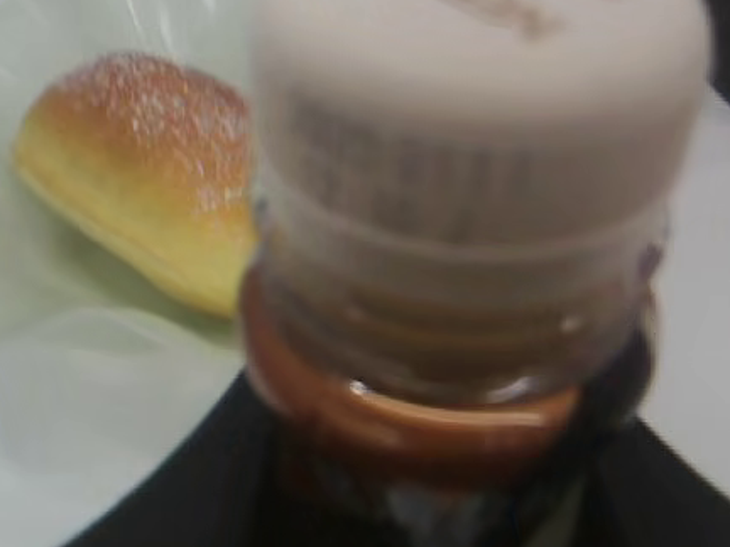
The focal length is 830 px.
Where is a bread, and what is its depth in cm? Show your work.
Position in the image: (130, 146)
Endpoints: (105, 245), (223, 85)
Size in pixels = √((223 - 105)² + (245 - 85)²) = 199 px
Physical size ≈ 5.8 cm
Depth = focal length × physical size / size in pixels = 830 × 5.8 / 199 = 24.2 cm
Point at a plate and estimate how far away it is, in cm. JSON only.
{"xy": [34, 362], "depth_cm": 25.1}
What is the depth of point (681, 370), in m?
0.238
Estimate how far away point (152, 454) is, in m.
0.224
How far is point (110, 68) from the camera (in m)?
0.249
